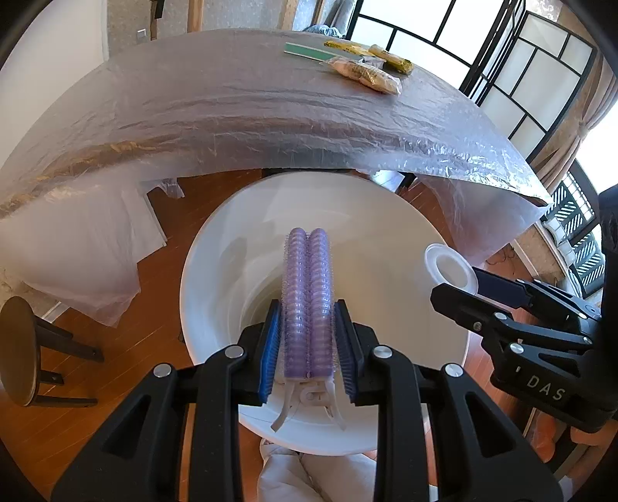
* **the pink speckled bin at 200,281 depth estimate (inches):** pink speckled bin not found
* **the white bin at 216,278 depth value (inches):** 8
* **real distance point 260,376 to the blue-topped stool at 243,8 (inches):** blue-topped stool not visible
